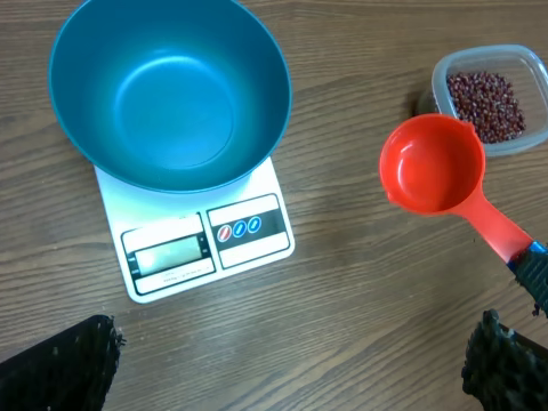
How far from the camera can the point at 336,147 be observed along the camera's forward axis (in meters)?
0.407

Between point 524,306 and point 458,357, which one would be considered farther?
point 524,306

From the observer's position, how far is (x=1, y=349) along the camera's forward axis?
30.1cm

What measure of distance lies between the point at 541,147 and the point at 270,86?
411 millimetres

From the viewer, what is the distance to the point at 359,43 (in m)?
0.446

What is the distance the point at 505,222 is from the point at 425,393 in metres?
0.250

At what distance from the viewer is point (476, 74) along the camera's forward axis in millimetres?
429

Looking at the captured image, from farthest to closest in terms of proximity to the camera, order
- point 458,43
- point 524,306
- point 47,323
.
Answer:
point 458,43
point 524,306
point 47,323

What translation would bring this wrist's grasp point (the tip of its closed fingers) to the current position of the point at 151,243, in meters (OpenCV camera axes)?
(-0.109, -0.001, 0.228)

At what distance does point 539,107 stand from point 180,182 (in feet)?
1.381

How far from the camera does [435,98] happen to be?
0.374 meters

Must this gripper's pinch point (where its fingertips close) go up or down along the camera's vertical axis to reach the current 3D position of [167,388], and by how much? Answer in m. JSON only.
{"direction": "down", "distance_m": 0.122}

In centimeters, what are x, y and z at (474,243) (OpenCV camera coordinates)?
(23.8, 4.5, 42.4)

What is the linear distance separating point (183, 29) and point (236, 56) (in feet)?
0.164

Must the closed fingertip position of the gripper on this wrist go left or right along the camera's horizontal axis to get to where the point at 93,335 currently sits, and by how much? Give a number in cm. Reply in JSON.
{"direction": "left", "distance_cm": 4.7}

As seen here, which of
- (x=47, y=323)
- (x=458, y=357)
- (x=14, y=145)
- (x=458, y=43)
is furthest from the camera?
(x=458, y=43)

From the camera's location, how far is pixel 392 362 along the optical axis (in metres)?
0.372

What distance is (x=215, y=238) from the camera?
0.338 m

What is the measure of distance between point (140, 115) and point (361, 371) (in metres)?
0.317

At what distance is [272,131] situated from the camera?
11.66 inches

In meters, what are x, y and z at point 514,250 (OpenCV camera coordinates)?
(0.138, 0.026, 0.203)

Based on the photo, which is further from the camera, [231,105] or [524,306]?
[524,306]

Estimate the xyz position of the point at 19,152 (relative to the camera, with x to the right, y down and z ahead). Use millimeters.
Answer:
(-219, -46, 333)

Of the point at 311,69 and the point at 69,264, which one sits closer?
the point at 69,264

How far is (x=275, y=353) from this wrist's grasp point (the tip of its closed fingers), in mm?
273

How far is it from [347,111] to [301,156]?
82 mm

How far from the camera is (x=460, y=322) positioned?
1.308 ft
